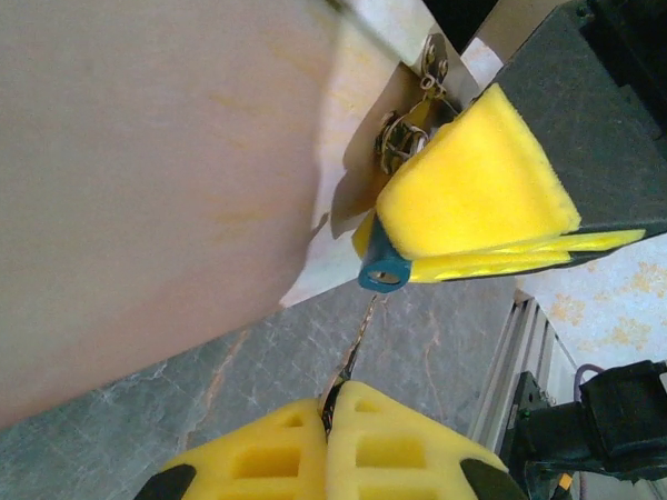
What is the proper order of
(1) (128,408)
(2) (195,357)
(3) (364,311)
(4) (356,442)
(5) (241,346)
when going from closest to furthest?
(4) (356,442)
(1) (128,408)
(2) (195,357)
(5) (241,346)
(3) (364,311)

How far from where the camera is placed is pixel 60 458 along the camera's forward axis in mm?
166

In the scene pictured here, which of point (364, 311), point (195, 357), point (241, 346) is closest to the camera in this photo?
point (195, 357)

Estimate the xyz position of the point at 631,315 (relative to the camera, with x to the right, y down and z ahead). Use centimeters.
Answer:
(45.5, 9.9, 67.3)

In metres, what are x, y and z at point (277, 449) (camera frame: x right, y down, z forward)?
(-0.009, 0.033, 0.073)

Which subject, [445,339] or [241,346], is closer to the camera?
[241,346]

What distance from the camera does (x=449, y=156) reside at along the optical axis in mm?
87

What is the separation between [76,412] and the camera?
6.93 inches

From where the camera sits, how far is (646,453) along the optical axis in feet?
1.24

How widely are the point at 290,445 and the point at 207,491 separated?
0.052ft

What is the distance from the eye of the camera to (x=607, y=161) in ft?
0.29

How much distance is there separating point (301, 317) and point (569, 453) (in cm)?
30.8

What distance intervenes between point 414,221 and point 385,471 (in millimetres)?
47

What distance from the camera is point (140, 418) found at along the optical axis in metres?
0.19

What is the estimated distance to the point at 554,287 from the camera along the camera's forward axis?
716mm

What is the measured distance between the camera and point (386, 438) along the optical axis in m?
0.07

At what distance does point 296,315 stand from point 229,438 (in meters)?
0.23

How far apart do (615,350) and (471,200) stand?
75.9cm

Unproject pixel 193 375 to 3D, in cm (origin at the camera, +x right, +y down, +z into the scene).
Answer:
(-7.2, 6.4, 22.2)

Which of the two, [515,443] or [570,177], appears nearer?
[570,177]

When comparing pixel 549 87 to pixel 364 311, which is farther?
pixel 364 311

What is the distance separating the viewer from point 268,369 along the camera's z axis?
26.0 cm

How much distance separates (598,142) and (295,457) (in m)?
0.08
